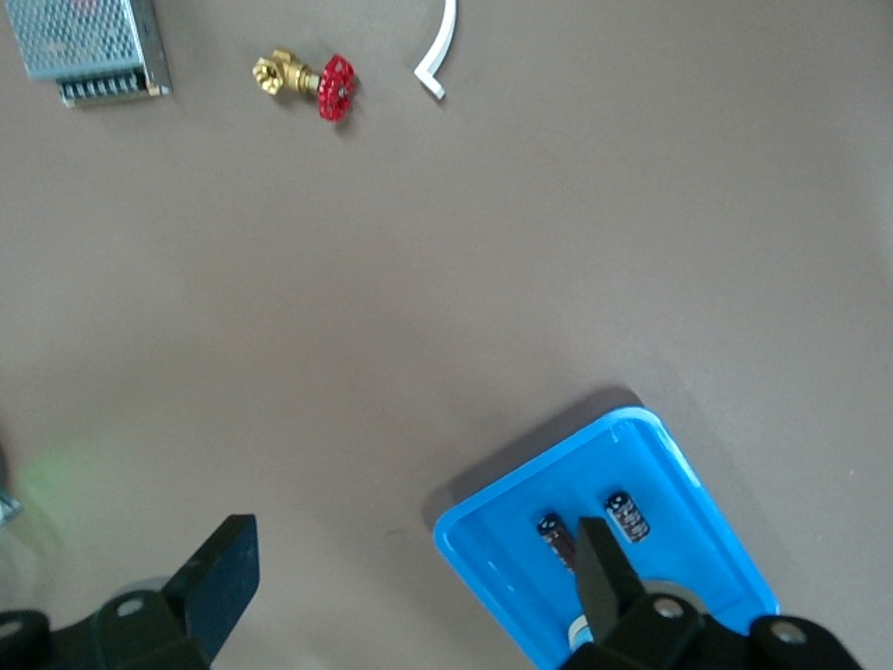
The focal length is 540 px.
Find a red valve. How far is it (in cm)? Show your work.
Position in the image: (336, 83)
Opposite edges: (328, 120), (344, 58)
Span in the image = √((344 - 328)² + (120 - 58)²) = 64 px
True span ≈ 5.0 cm
Depth = focal length × true span / span in the image = 540 × 5.0 / 64 = 42.2 cm
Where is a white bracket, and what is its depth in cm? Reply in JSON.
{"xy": [426, 70], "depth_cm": 44.7}
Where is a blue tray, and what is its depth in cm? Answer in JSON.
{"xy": [489, 538], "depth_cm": 59.7}
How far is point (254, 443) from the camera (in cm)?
57.1
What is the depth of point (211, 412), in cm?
56.2
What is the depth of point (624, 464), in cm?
57.0
